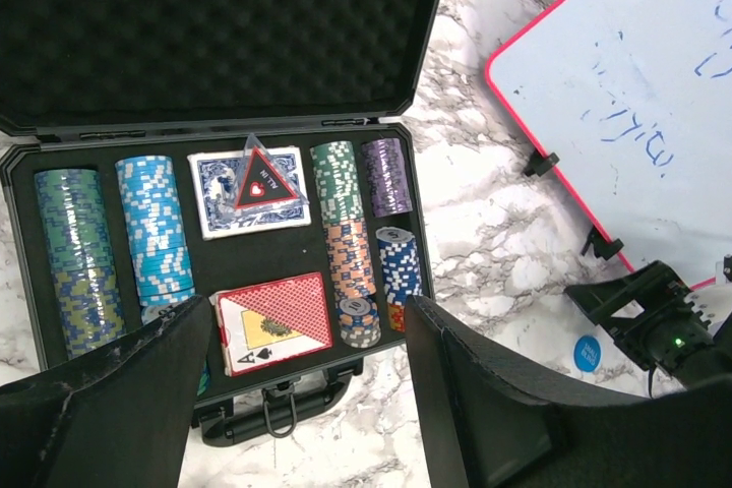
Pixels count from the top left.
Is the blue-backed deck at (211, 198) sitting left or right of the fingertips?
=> The blue-backed deck at (211, 198)? left.
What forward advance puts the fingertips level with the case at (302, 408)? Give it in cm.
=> About 6.7 centimetres along the axis.
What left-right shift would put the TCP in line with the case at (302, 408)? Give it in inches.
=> 0.7 inches left or so.
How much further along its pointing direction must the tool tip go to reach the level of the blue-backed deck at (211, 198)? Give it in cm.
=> 16.6 centimetres along the approach axis.
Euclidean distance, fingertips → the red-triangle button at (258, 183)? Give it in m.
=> About 0.212 metres from the red-triangle button at (258, 183).
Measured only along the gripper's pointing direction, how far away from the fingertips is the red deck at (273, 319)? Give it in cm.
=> Approximately 10.4 centimetres.
